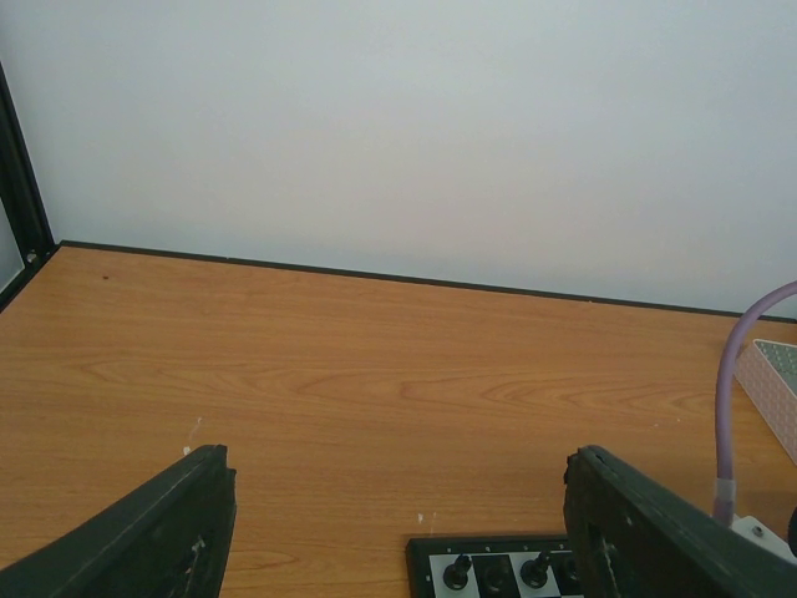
Distance from the fingertips to the black pawn at pixel [455, 576]: 30.8 cm.
